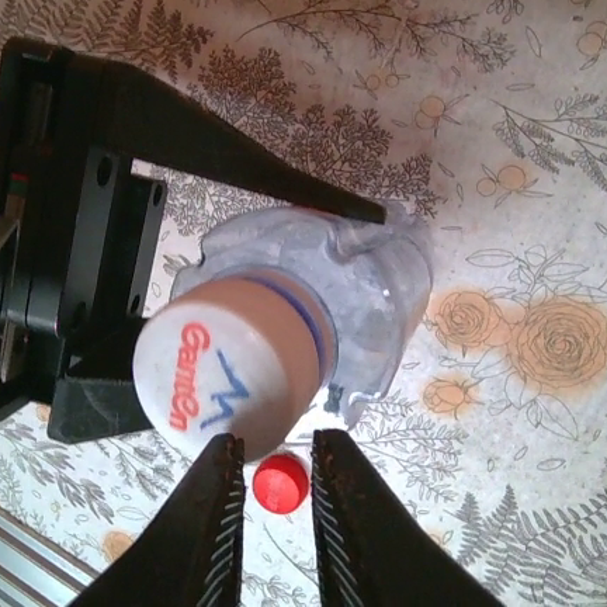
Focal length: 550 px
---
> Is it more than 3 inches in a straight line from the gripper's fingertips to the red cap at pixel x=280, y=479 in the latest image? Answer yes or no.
Yes.
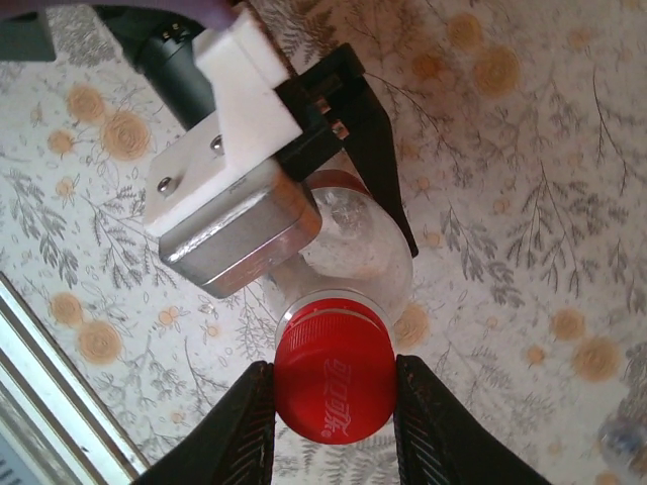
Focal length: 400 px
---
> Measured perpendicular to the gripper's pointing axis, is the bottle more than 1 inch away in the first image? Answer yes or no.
No.
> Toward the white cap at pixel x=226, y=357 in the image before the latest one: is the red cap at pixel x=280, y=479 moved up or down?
Up.
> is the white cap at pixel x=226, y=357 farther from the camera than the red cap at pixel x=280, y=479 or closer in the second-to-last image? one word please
Closer.
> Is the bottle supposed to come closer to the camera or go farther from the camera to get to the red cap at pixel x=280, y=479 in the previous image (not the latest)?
Farther.
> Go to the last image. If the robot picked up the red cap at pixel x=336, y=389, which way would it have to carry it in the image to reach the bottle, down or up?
Up.
